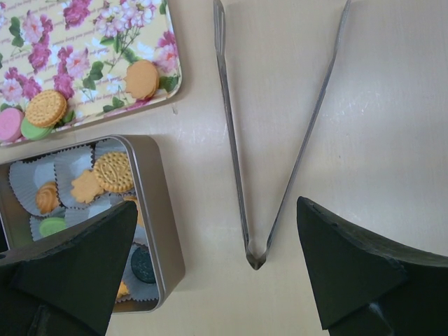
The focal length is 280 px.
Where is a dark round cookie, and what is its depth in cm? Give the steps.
Location: (141, 259)
Edges: (137, 248), (145, 282)
Span in the image = √((145 − 137)² + (282 − 248)²) = 35 px
True span ≈ 4.2 cm
Depth = focal length × true span / span in the image = 280 × 4.2 / 35 = 33.6 cm
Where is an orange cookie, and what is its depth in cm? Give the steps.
Location: (142, 75)
Edges: (138, 61), (145, 98)
Span in the image = √((145 − 138)² + (98 − 61)²) = 38 px
True span ≈ 4.1 cm
Depth = focal length × true span / span in the image = 280 × 4.1 / 38 = 30.2 cm
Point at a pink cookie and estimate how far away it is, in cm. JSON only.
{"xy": [11, 117], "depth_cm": 34.4}
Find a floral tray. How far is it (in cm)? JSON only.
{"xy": [72, 47], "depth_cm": 32.4}
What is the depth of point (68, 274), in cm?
8.4
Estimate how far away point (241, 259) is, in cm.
30.8
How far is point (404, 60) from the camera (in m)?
0.250
